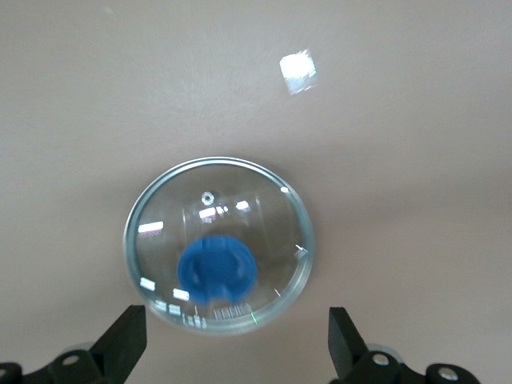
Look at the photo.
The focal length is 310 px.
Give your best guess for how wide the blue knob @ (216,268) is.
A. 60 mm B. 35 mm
A.
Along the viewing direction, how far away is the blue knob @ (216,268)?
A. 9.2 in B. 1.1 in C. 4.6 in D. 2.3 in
A.
